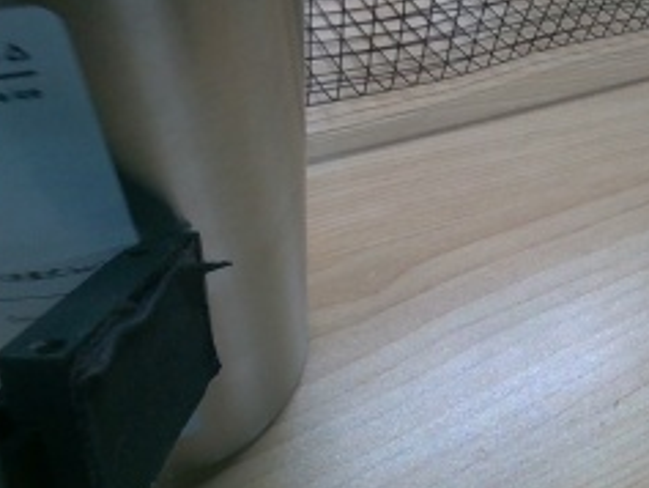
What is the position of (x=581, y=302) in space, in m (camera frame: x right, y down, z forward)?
(0.094, 0.021, 0.207)

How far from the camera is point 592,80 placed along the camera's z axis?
11.48 inches

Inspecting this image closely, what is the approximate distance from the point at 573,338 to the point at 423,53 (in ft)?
0.55

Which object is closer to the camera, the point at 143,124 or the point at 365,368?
the point at 143,124

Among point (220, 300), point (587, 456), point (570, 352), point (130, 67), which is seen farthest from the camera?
point (570, 352)

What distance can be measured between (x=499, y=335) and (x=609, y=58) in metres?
0.19

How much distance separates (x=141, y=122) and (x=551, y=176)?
0.20 metres

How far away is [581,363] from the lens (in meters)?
0.19

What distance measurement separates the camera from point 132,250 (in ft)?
0.29

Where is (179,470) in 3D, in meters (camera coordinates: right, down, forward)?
(-0.039, 0.062, 0.167)

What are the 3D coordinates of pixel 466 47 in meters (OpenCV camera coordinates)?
(0.074, -0.101, 0.304)

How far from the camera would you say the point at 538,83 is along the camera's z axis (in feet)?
0.94

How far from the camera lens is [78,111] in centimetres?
7.7

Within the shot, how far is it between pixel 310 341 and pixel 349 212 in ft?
0.19

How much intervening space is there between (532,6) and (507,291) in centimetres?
20.2

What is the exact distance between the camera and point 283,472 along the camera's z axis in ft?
0.56

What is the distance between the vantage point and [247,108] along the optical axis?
0.310 ft

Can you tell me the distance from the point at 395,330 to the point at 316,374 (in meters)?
0.03

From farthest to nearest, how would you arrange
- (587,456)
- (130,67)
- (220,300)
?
(587,456) → (220,300) → (130,67)

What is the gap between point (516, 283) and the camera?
0.695ft

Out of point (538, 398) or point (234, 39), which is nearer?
point (234, 39)

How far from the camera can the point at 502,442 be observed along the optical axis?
0.574ft

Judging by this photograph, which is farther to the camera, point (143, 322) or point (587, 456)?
point (587, 456)
